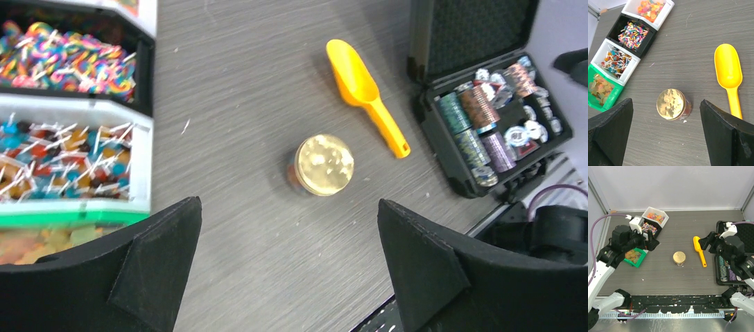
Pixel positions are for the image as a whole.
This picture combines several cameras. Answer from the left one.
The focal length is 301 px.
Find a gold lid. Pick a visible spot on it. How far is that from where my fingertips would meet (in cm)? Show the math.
Where the fingertips would meet: pixel (289, 203), depth: about 14.9 cm
Gold lid: pixel (325, 164), depth: about 40.7 cm
Forward = object depth - fingertip depth = 40.7 - 14.9 = 25.8 cm
Right of the fingertips: about 4.5 cm
Down from the fingertips: about -2.2 cm
Total distance = sqrt(forward^2 + right^2 + down^2) = sqrt(25.8^2 + 4.5^2 + (-2.2)^2) = 26.3 cm
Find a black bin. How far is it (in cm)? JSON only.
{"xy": [68, 62], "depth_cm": 35.6}
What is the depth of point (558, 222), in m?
0.438
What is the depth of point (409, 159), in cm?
54.0
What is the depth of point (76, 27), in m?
0.370
